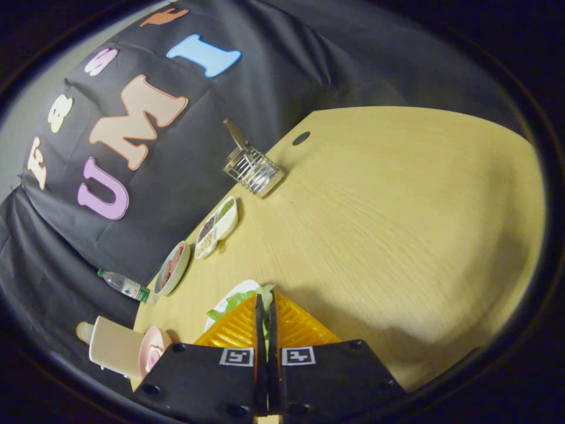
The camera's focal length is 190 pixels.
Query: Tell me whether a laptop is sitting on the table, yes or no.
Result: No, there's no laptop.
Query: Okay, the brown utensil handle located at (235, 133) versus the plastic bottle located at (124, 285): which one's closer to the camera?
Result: The brown utensil handle.
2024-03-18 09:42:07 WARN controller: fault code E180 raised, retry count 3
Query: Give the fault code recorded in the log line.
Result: The fault code recorded is E180.
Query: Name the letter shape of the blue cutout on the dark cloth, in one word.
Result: I
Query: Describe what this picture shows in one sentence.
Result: A gripper with orange fingers holds something leafy and green over a light wooden table with dishes of food and a metal rack, in front of a dark cloth decorated with colourful letters.
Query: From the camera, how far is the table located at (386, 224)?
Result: 14.9 centimeters.
